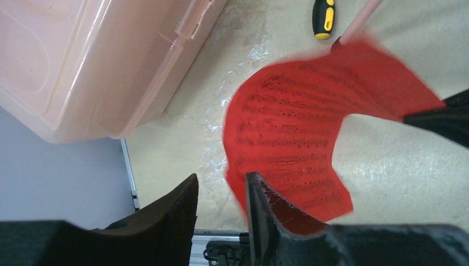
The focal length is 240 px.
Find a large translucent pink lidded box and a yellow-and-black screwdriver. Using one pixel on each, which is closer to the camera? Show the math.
Large translucent pink lidded box: at (83, 61), depth ≈ 22.3 cm
Yellow-and-black screwdriver: at (322, 19), depth ≈ 31.9 cm
Compare the depths: 22.3 < 31.9
Closer: large translucent pink lidded box
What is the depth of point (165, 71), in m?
0.303
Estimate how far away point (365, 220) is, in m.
0.382
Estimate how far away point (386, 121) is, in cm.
34.8
